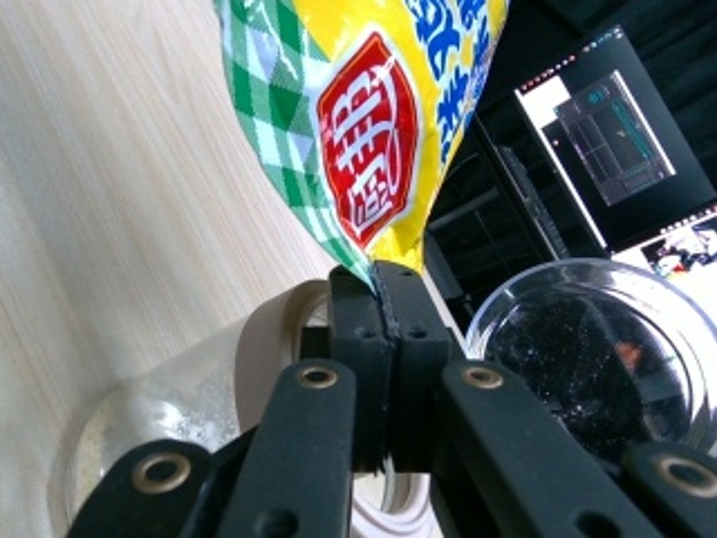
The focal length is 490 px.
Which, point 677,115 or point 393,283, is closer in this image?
point 393,283

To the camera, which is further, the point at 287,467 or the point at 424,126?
the point at 424,126

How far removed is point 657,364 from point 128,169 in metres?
0.245

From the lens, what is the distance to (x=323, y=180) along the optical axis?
86 mm

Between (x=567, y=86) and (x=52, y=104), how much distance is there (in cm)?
175.6

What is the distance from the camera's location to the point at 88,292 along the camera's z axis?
188 millimetres

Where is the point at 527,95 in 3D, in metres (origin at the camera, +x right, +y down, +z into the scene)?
(0.574, -0.594, 1.700)

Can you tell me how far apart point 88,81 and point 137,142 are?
3.8cm

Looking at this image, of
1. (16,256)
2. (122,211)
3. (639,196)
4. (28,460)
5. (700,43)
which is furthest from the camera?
(700,43)

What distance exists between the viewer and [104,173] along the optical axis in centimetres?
22.5

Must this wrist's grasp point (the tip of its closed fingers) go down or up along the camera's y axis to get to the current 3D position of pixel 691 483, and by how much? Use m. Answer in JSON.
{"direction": "down", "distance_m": 0.018}

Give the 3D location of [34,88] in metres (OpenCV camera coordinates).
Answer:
(-0.149, -0.083, 0.213)

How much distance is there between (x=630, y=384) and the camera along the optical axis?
0.174 meters

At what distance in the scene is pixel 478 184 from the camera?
1.982 m

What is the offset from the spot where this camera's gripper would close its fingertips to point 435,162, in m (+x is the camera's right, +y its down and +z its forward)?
(0.019, -0.034, 0.017)

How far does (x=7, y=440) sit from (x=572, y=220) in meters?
1.946

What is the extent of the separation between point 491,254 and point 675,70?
3.227 feet

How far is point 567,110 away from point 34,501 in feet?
6.035

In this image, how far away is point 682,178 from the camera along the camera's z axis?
5.340 ft

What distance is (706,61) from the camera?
1.923 metres

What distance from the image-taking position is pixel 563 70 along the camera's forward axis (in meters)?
1.657

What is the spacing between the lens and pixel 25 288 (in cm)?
16.7

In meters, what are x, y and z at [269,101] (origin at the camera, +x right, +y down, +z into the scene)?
(-0.014, -0.026, 0.074)

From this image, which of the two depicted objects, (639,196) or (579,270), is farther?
(639,196)

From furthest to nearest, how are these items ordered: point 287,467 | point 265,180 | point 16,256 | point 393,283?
1. point 265,180
2. point 16,256
3. point 393,283
4. point 287,467

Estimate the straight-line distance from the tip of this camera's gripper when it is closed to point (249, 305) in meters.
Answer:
0.176

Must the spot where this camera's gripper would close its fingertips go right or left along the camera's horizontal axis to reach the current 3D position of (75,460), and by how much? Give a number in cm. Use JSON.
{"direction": "left", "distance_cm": 9.5}
